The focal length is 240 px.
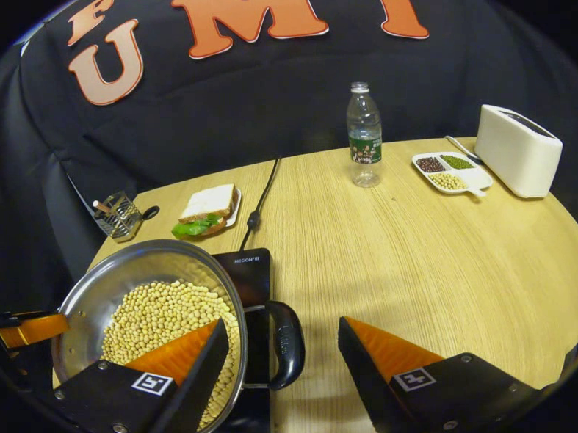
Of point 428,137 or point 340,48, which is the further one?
point 428,137

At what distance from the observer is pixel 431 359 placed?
76mm

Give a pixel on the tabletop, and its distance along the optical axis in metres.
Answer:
[431,260], 0.270 metres

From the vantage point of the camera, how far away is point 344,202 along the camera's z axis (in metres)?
0.407

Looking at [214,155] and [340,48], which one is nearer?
[340,48]

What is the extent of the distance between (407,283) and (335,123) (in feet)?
1.624

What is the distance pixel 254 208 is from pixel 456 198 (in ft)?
1.247

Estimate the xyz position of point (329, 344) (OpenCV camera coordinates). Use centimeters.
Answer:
(4.6, 15.8, 22.0)

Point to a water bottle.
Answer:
(363,135)

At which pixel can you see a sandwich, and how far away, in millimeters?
(208,208), 386 millimeters

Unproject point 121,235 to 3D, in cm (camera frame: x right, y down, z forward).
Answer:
(-35.5, 4.5, 40.9)

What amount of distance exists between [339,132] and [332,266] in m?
0.451

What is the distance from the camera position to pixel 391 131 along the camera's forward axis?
23.32 inches

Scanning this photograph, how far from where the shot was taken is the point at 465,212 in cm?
31.6

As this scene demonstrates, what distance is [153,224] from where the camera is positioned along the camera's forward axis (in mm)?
454

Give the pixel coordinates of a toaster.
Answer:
(518, 151)

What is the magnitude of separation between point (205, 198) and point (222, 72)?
1.175 ft

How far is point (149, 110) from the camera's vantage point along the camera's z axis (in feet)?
1.621

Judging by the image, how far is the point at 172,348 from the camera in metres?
0.098

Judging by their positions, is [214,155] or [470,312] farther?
[214,155]

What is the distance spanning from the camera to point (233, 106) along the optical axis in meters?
0.522
